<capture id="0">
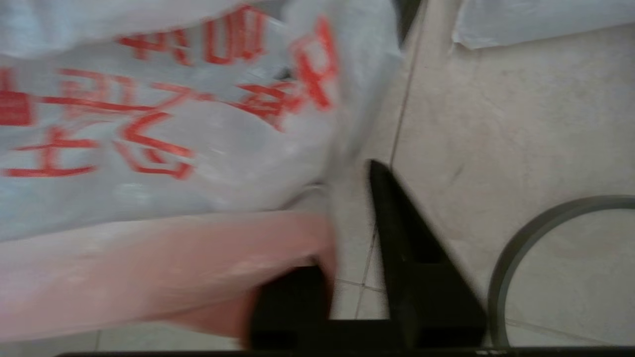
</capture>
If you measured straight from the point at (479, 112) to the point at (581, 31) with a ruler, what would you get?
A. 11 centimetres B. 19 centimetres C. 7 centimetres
A. 11 centimetres
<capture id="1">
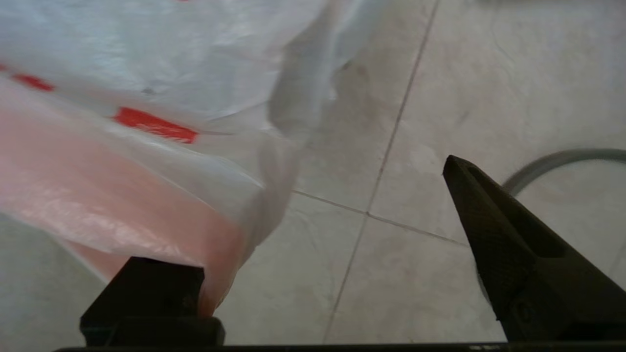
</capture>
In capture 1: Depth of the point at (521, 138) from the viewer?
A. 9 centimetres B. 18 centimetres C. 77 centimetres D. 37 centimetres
D. 37 centimetres
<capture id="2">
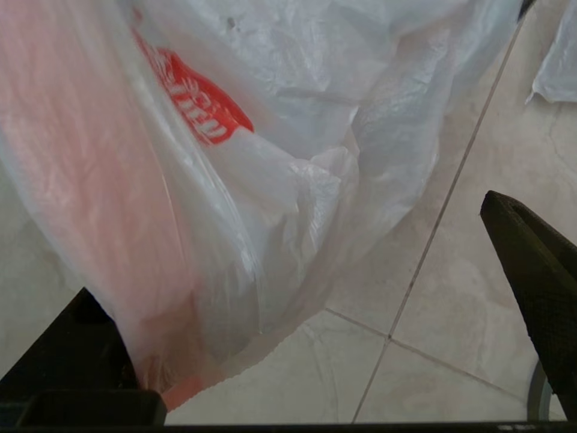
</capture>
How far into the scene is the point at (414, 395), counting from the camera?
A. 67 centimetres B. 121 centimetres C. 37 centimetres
C. 37 centimetres
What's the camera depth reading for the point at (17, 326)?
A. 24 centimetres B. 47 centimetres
B. 47 centimetres
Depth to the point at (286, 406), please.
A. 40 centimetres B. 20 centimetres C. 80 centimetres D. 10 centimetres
A. 40 centimetres
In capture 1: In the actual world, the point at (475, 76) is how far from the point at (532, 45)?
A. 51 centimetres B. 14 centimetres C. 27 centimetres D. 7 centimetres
D. 7 centimetres
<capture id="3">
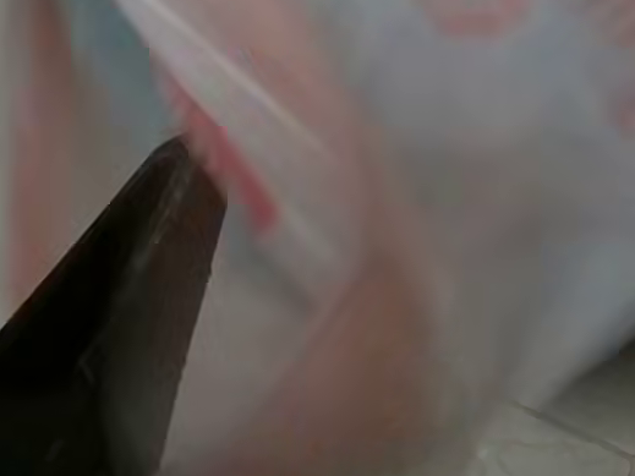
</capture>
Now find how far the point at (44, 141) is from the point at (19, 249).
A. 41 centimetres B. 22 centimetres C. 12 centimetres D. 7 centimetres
D. 7 centimetres
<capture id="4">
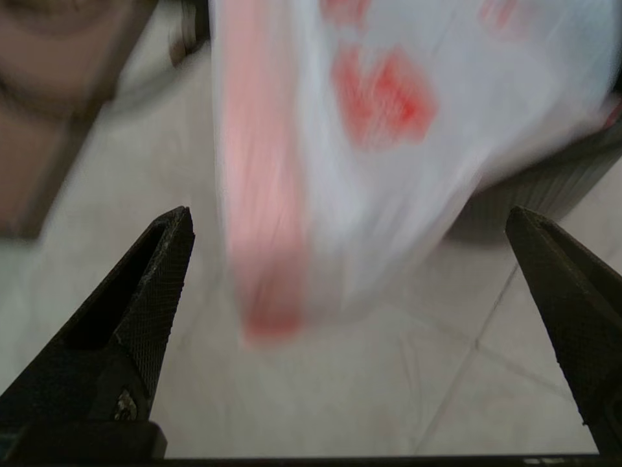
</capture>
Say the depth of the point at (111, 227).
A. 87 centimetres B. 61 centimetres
B. 61 centimetres
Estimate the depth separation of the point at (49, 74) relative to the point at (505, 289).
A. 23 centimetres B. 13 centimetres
B. 13 centimetres
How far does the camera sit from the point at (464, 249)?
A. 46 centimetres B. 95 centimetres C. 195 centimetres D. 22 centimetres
A. 46 centimetres
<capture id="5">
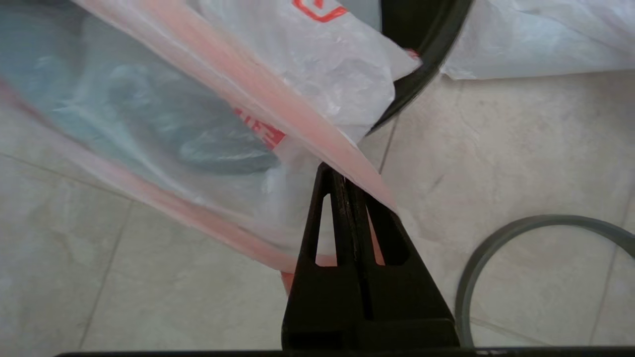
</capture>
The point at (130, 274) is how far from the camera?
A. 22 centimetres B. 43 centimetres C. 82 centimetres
B. 43 centimetres
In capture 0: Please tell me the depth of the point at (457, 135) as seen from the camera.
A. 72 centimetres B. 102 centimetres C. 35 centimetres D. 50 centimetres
C. 35 centimetres
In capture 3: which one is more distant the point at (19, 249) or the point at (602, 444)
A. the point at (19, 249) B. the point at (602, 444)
A. the point at (19, 249)
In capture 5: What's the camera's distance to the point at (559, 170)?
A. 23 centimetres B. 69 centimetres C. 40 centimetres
C. 40 centimetres
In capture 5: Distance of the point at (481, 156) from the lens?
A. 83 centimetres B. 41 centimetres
B. 41 centimetres
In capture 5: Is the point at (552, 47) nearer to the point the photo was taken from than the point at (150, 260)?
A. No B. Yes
B. Yes
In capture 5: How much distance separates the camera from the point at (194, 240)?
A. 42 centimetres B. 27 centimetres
A. 42 centimetres
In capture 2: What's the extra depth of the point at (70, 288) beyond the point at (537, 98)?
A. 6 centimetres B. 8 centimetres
B. 8 centimetres
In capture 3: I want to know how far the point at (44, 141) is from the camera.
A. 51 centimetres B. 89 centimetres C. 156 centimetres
A. 51 centimetres
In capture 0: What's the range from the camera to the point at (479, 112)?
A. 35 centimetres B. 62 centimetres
A. 35 centimetres
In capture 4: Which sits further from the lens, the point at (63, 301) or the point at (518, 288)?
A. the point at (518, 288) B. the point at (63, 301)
B. the point at (63, 301)
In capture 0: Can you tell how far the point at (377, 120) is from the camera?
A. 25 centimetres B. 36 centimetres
B. 36 centimetres
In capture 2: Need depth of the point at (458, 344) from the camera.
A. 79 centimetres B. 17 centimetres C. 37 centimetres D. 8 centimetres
C. 37 centimetres
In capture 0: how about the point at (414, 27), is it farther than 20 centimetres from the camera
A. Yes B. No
A. Yes
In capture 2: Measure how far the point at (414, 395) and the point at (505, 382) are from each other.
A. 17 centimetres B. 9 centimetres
B. 9 centimetres
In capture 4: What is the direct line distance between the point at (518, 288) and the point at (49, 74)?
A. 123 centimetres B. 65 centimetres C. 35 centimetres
B. 65 centimetres
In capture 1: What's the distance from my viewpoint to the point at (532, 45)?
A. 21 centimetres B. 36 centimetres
B. 36 centimetres
